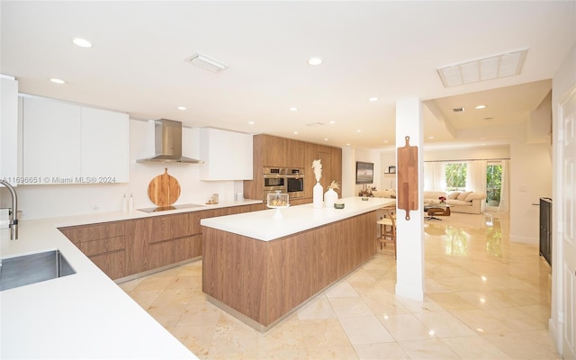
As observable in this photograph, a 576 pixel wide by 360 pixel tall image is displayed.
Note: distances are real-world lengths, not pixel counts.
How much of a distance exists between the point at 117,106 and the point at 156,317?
2586 millimetres

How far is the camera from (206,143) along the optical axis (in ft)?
15.3

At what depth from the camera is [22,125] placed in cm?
275

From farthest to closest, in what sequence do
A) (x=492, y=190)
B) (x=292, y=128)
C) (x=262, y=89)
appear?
(x=492, y=190), (x=292, y=128), (x=262, y=89)

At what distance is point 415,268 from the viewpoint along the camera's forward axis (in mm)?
2902

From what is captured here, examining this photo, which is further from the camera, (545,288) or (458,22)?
(545,288)

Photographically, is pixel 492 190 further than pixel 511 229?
Yes

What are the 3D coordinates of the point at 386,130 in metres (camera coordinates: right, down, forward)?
(1.95, -0.99, 5.02)

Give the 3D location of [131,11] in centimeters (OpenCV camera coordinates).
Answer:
(-85, -91, 138)

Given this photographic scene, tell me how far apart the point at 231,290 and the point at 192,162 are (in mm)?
2501

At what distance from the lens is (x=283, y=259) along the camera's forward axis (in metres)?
2.41

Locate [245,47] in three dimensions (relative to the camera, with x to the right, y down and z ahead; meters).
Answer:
(-0.29, -0.91, 1.75)

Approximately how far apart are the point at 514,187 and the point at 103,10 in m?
6.87

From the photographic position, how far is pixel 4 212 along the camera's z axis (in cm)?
243

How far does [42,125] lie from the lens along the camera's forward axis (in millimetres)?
2873

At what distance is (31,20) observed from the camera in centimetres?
145

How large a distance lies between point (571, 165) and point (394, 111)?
6.42 ft

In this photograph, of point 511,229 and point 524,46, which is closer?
point 524,46

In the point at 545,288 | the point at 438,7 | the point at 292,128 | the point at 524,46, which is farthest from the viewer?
the point at 292,128

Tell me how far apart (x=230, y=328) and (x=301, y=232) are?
43.2 inches

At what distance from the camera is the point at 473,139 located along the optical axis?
5.86m

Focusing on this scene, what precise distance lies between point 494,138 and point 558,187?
174 inches

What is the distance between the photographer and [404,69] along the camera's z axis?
2123mm
